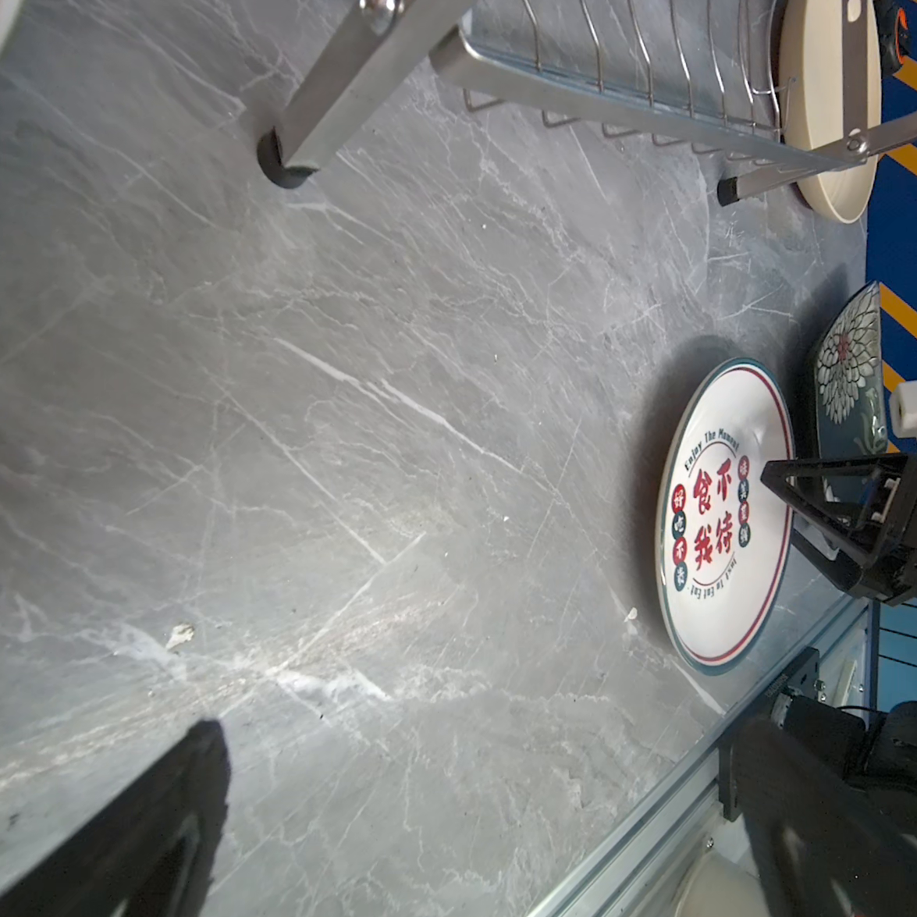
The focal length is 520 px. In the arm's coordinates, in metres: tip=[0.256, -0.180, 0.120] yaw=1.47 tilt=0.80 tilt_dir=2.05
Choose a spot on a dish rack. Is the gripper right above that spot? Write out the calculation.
Dish rack: at (654, 65)
Where the gripper would land: (267, 598)
Gap right in the image ≈ 0.220 m
Gap up in the image ≈ 0.247 m
Image right, in the arm's axes = (cos(yaw), sin(yaw)) = (cos(1.47), sin(1.47)) = (0.101, 0.995)
Image up, in the arm's axes = (-sin(yaw), cos(yaw)) = (-0.995, 0.101)
Move = gap right * image right + gap up * image up = 0.220 * (0.101, 0.995) + 0.247 * (-0.995, 0.101) = (-0.224, 0.244) m
Target = tip + move = (0.256, -0.180) + (-0.224, 0.244) = (0.032, 0.064) m
Length of the move = sqrt((-0.224)^2 + 0.244^2) = 0.331 m
Lined up (within 0.02 m)? 0.331 >= 0.02, so no
